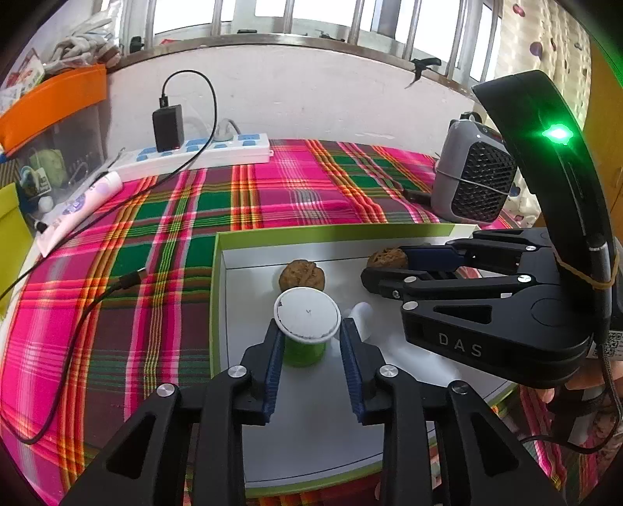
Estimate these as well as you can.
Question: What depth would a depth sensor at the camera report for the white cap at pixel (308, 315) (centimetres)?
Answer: It's 11.1cm away.

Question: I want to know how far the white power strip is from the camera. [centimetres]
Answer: Depth: 29.0cm.

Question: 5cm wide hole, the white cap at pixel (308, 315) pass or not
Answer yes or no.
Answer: yes

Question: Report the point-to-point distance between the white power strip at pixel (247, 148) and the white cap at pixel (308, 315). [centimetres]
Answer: That's roughly 26.8cm.

